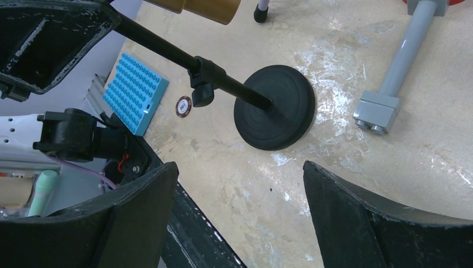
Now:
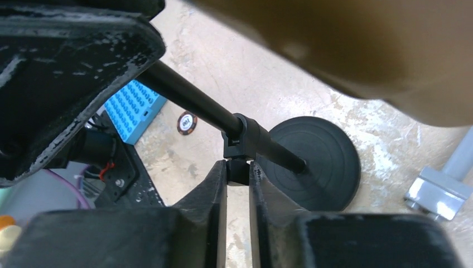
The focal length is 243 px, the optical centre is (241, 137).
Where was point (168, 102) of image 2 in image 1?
[165, 93]
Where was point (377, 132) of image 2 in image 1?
[333, 76]
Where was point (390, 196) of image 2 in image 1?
[348, 125]
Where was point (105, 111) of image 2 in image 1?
[113, 114]
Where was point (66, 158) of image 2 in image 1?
[89, 152]
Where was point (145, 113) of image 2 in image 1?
[148, 106]
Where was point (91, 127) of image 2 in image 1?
[104, 126]
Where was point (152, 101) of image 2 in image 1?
[151, 94]
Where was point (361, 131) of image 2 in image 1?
[321, 79]
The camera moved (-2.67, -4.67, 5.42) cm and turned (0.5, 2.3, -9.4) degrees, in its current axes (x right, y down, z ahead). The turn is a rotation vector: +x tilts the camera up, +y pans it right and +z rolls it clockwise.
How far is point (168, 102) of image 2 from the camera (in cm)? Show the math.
Match in image 1: (165, 93)
Lens distortion: small
With the camera's turn undone = (165, 93) rotated by (-0.5, -2.3, 9.4) degrees = (163, 82)
Shift in y = 82 - 102 = -20 px
Pixels from centre = 82 - 137 = -55 px
Depth = (focal length * move down - pixels from centre * move ahead) / shift = (243 * (-4.67) - (-55) * 5.42) / (-20) = (-1134.81 - (-298.1)) / (-20) = -836.71 / (-20) = 41.8 cm
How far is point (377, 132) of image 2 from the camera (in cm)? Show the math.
Match in image 1: (333, 76)
Lens distortion: small
With the camera's turn undone = (333, 76) rotated by (-0.5, -2.3, 9.4) degrees = (330, 94)
Shift in x = 330 - 377 = -47 px
Pixels from centre = 330 - 241 = 89 px
Depth = (focal length * move right - pixels from centre * move ahead) / shift = (243 * (-2.67) - 89 * 5.42) / (-47) = (-648.81 - 482.38) / (-47) = -1131.19 / (-47) = 24.1 cm
